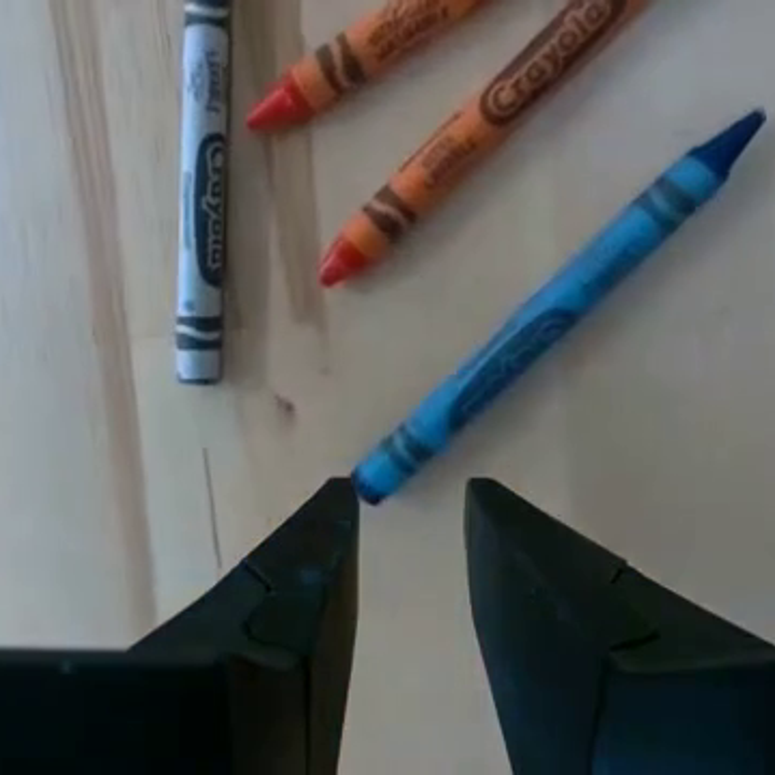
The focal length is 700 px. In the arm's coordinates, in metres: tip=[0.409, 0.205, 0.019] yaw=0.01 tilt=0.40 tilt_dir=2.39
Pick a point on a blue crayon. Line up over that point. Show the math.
Blue crayon: at (687, 184)
Going straight down, the gripper lands at: (448, 483)
Error right in the picture ≈ 0.040 m
Error up in the picture ≈ 0.053 m
Picture right, in the arm's axes = (cos(yaw), sin(yaw)) = (cos(0.01), sin(0.01)) = (1.000, 0.010)
Picture up, in the arm's axes = (-sin(yaw), cos(yaw)) = (-0.010, 1.000)
Move = error right * picture right + error up * picture up = 0.040 * (1.000, 0.010) + 0.053 * (-0.010, 1.000) = (0.039, 0.053) m
Goal = tip + move = (0.409, 0.205) + (0.039, 0.053) = (0.448, 0.258) m
Distance to move = sqrt(0.039^2 + 0.053^2) = 0.066 m
Lined up before the move (within 0.02 m)? 0.066 >= 0.02, so no
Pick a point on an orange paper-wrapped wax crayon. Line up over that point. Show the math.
Orange paper-wrapped wax crayon: at (578, 33)
Going straight down, the gripper lands at: (448, 483)
Error right in the picture ≈ 0.023 m
Error up in the picture ≈ 0.078 m
Picture right, in the arm's axes = (cos(yaw), sin(yaw)) = (cos(0.01), sin(0.01)) = (1.000, 0.010)
Picture up, in the arm's axes = (-sin(yaw), cos(yaw)) = (-0.010, 1.000)
Move = error right * picture right + error up * picture up = 0.023 * (1.000, 0.010) + 0.078 * (-0.010, 1.000) = (0.022, 0.078) m
Goal = tip + move = (0.409, 0.205) + (0.022, 0.078) = (0.431, 0.283) m
Distance to move = sqrt(0.022^2 + 0.078^2) = 0.081 m
Lined up before the move (within 0.02 m)? 0.081 >= 0.02, so no
